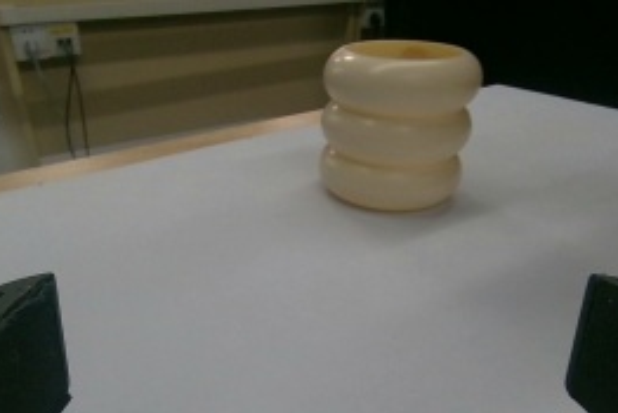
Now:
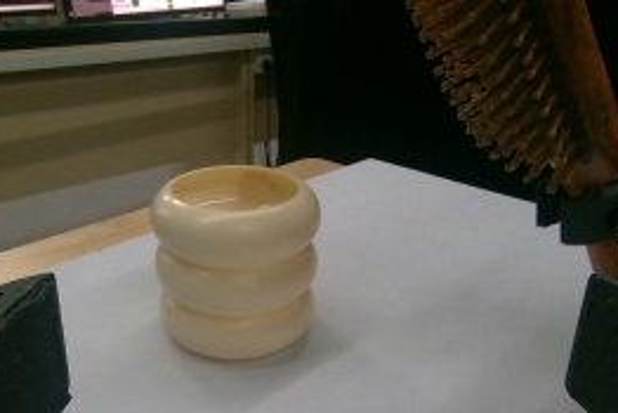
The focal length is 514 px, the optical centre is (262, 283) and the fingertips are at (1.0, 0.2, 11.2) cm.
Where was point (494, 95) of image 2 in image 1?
out of view
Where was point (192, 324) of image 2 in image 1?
[350, 173]
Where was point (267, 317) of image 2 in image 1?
[420, 170]
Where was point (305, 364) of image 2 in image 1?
[453, 219]
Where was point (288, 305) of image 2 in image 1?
[440, 162]
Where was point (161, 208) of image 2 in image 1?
[333, 67]
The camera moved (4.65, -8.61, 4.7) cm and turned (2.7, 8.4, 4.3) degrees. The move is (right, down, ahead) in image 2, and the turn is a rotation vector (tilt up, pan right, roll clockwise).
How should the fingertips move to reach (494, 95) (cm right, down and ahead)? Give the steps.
Same point in image 1: out of view, so can't triangulate
Depth by eye ≈ 19.4 cm
Right of the camera = (x - centre x) × depth / focal length = (494 - 262) × 19.4 / 514 = 8.8 cm
Down from the camera = (y - centre y) × depth / focal length = (95 - 283) × 19.4 / 514 = -7.1 cm
Offset = (right, down, depth) - fingertips = (8.8, -7.1, 19.4) - (1.0, 0.2, 11.2) = (7.8, -7.3, 8.2) cm
Between the fingers? no
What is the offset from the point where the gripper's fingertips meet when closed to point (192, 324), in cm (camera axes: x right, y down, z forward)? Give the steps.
Same point in image 1: (350, 173)
Lens distortion: small
With the camera's turn undone = (350, 173) rotated by (-2.7, -8.4, -4.3) degrees = (266, 196)
Shift in y = 196 - 324 = -128 px
Pixels from centre = 196 - 283 = -87 px
Depth = (focal length × move down - pixels from centre × move ahead) / shift = (514 × (-8.61) - (-87) × 4.7) / (-128) = (-4425.54 - (-408.9)) / (-128) = -4016.64 / (-128) = 31.4 cm
Right of the camera = (x - centre x) × depth / focal length = (192 - 262) × 31.4 / 514 = -4.3 cm
Down from the camera = (y - centre y) × depth / focal length = (324 - 283) × 31.4 / 514 = 2.5 cm
Offset = (right, down, depth) - fingertips = (-4.3, 2.5, 31.4) - (1.0, 0.2, 11.2) = (-5.3, 2.3, 20.2) cm
Between the fingers? no
